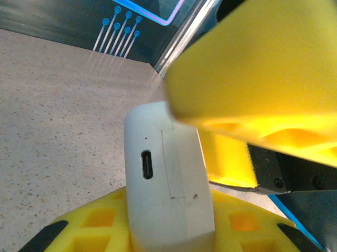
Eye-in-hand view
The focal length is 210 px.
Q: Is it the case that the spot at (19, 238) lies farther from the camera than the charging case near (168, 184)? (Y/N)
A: Y
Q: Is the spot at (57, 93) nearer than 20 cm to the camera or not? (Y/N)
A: N
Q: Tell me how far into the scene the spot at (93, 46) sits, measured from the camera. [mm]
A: 553 mm
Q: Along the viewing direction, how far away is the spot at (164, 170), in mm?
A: 61 mm
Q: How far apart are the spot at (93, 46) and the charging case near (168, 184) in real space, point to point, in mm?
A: 582 mm
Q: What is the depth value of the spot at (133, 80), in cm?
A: 57.3 cm
